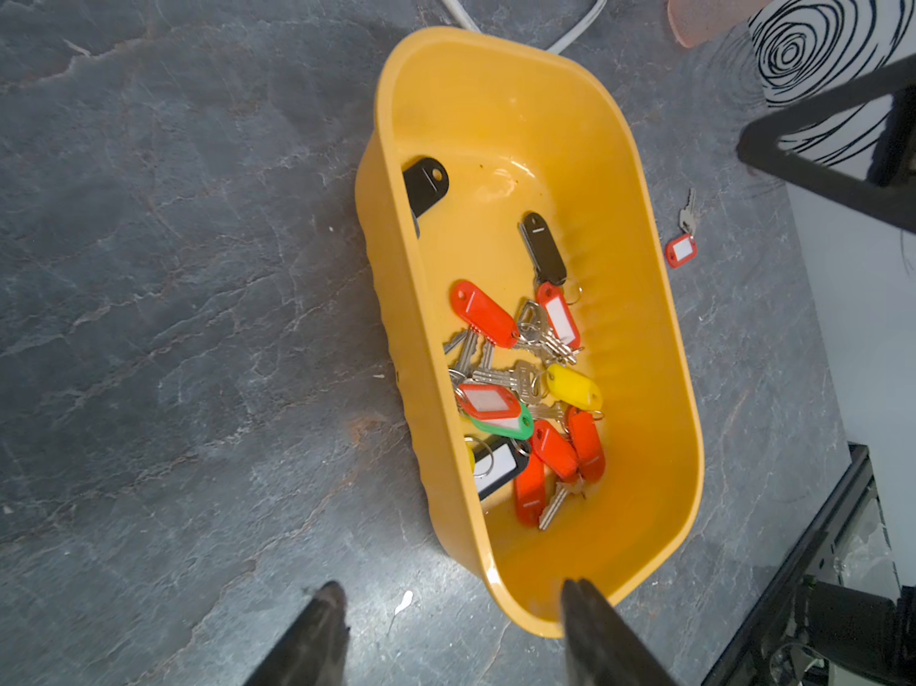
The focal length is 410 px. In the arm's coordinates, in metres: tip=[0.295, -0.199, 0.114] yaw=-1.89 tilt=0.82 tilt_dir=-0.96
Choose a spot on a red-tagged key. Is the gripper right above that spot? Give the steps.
Red-tagged key: at (472, 304)
Where the gripper would land: (326, 519)
Error right in the picture: about 0.074 m
Error up in the picture: about 0.104 m
Picture right, in the arm's axes = (cos(yaw), sin(yaw)) = (cos(-1.89), sin(-1.89)) = (-0.314, -0.949)
Picture up, in the arm's axes = (-sin(yaw), cos(yaw)) = (0.949, -0.314)
Move = error right * picture right + error up * picture up = 0.074 * (-0.314, -0.949) + 0.104 * (0.949, -0.314) = (0.075, -0.103) m
Goal = tip + move = (0.295, -0.199) + (0.075, -0.103) = (0.370, -0.302) m
Length of the move = sqrt(0.075^2 + (-0.103)^2) = 0.127 m
Lined up (within 0.02 m)? 0.127 >= 0.02, so no
